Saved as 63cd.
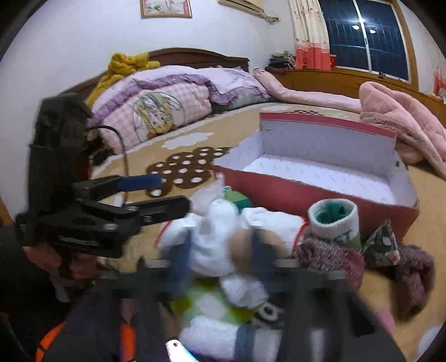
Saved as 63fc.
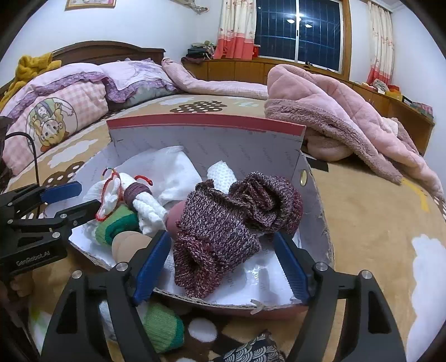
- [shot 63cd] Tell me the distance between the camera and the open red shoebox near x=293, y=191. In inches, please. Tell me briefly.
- It's about 6.8 inches away.
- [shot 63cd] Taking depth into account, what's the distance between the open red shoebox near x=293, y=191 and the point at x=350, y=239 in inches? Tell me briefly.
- Best guess: 3.2 inches.
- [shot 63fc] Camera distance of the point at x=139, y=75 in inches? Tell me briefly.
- Depth: 29.3 inches.
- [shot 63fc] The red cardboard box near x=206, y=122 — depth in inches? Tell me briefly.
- It's 7.3 inches away.
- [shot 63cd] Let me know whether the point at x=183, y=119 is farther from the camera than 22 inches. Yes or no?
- Yes.
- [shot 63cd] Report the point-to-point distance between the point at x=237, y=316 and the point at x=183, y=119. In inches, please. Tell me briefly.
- That's roughly 33.1 inches.
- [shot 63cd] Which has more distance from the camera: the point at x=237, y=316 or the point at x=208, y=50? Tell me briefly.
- The point at x=208, y=50, it's more distant.
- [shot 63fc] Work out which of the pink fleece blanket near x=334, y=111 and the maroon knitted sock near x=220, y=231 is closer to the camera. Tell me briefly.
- That's the maroon knitted sock.
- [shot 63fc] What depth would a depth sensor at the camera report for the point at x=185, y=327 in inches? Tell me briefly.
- Roughly 3.6 inches.
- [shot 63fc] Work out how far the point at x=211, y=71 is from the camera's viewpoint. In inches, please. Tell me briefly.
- Looks like 75.9 inches.
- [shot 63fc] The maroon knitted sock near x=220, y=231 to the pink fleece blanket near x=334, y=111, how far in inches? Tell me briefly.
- Best guess: 12.7 inches.
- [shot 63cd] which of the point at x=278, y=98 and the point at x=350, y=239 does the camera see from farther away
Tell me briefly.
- My answer is the point at x=278, y=98.
